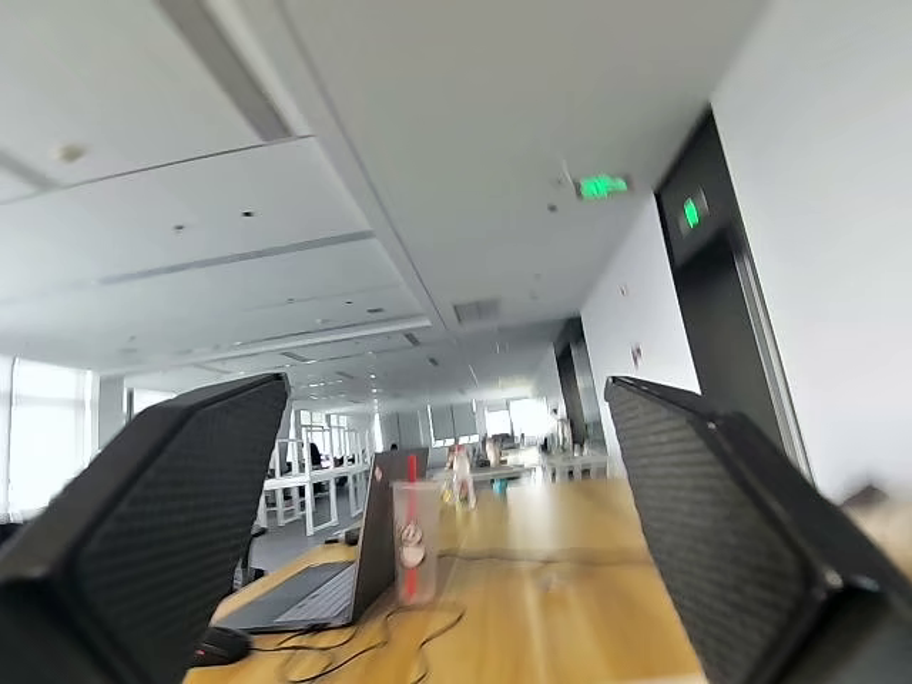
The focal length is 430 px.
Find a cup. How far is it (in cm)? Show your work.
Pixel: (416, 499)
Opposite edges: (394, 542), (438, 542)
Size in pixels = 438 - 394 = 44 px
Real size: about 6.8 cm
Depth = focal length * real size / size in pixels = 430 * 6.8 / 44 = 66.5 cm
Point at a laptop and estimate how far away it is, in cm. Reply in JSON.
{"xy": [331, 594], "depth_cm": 68.5}
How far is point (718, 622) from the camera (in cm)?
6.0
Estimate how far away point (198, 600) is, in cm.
6.5
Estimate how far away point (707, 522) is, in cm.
6.3
